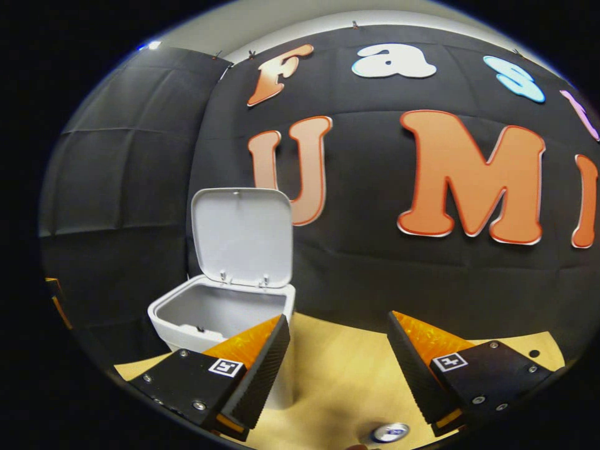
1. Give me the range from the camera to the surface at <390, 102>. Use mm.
342 mm.
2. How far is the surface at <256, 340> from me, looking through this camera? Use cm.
10.7 cm.
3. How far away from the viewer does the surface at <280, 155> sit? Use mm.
530 mm.
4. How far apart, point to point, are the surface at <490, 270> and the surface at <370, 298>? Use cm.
32.1 cm.
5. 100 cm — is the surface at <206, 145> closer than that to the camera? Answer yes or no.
Yes.
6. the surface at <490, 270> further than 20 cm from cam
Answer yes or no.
Yes.
